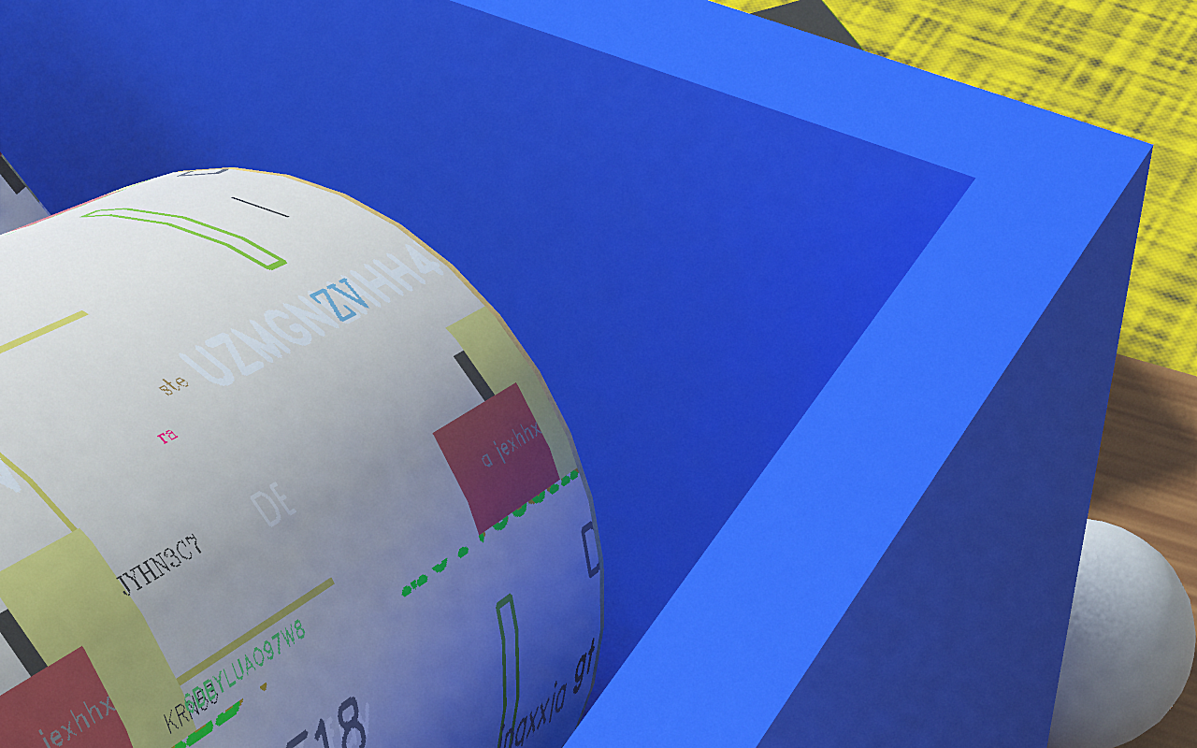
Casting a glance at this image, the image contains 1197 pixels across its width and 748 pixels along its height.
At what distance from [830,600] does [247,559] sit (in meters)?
0.048

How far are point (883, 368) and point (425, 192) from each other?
0.259 feet

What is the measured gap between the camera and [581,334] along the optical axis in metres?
0.299

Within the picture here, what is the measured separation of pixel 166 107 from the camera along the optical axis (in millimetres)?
311

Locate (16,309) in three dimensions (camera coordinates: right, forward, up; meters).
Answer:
(-0.047, 0.214, 0.005)

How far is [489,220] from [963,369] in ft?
0.250

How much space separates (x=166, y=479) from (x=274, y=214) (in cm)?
4.4

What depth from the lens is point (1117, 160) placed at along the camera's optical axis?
256mm

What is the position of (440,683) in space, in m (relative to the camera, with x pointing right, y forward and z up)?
(-0.013, 0.223, -0.026)

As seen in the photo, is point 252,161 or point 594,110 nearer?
point 594,110

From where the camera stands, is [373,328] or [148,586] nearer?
[148,586]

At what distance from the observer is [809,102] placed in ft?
0.863

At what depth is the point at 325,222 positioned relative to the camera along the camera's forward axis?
9.54 inches

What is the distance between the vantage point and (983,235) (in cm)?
24.8

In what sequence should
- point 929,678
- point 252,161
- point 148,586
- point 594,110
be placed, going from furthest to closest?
point 252,161, point 594,110, point 929,678, point 148,586

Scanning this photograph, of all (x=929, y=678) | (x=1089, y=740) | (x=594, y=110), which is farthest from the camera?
(x=1089, y=740)

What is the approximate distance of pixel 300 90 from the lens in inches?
11.70

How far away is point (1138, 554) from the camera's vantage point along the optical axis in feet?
1.119

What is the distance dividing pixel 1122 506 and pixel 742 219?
0.134 metres

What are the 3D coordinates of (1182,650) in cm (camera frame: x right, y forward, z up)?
(7.5, 34.0, -3.6)

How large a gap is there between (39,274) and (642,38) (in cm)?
7.6

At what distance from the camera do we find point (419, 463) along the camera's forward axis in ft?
0.740
